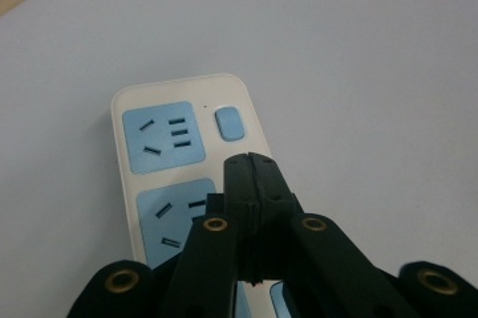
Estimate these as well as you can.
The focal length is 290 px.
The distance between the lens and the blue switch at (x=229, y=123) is 14.1 cm.
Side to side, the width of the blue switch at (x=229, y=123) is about 1.2 cm.
